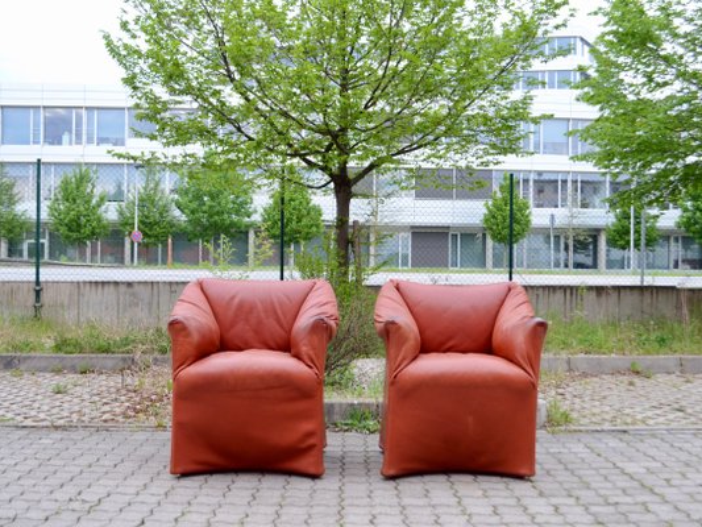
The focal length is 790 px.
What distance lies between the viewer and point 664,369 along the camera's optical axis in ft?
29.4

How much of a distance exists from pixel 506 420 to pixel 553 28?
19.8 feet

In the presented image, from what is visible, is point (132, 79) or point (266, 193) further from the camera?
point (266, 193)

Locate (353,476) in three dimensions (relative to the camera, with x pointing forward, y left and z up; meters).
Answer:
(4.71, -0.02, -1.27)

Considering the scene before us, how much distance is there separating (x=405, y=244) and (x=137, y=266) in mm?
5950

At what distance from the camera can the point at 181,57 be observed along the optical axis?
8.71 meters

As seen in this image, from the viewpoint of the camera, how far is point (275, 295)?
5502mm

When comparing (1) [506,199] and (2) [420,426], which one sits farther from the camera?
(1) [506,199]

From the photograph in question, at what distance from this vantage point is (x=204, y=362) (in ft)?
15.4

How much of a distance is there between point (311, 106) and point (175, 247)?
1169 centimetres

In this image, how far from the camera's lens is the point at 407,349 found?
4725 mm

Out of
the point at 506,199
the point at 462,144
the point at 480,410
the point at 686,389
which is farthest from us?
the point at 506,199

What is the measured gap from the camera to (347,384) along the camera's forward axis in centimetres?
677

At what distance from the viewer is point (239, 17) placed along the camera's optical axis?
8.58 metres

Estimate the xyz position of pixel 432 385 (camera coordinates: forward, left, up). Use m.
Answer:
(4.58, -0.48, -0.71)

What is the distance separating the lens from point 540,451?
535 cm

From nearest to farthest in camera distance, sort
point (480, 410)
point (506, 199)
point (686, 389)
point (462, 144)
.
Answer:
point (480, 410), point (686, 389), point (462, 144), point (506, 199)

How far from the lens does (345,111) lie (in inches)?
333

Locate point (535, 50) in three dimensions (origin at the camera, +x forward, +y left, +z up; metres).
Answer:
(9.23, -2.16, 2.49)

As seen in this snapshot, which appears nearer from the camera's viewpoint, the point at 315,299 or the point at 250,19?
the point at 315,299

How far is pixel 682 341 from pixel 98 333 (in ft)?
23.4

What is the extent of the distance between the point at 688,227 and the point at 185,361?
32105 mm

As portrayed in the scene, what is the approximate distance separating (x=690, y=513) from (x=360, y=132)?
5.81m
